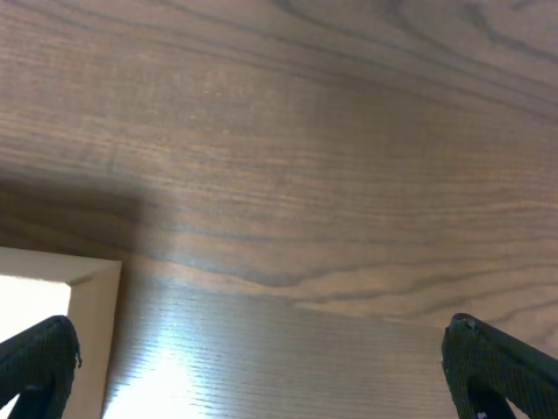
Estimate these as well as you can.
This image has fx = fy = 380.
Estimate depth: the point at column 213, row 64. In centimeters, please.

31.3 centimetres

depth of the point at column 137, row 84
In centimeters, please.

30.6 centimetres

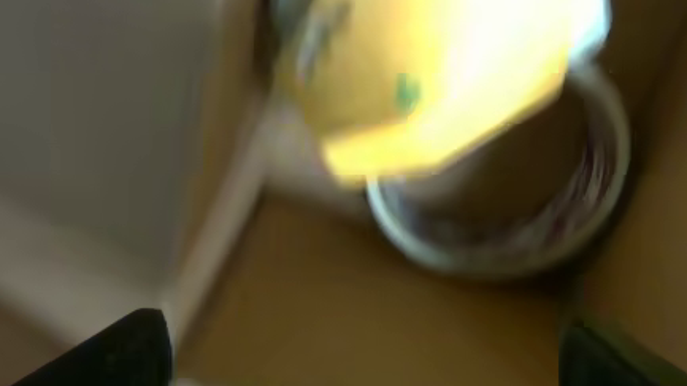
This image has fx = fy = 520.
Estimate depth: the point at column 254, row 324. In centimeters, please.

15.3 centimetres

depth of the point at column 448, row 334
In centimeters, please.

17.4 centimetres

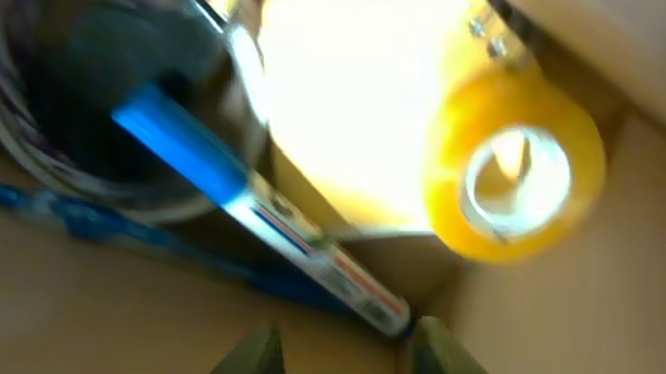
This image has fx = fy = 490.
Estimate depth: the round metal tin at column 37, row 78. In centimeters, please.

16.2 centimetres

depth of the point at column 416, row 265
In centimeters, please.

19.4 centimetres

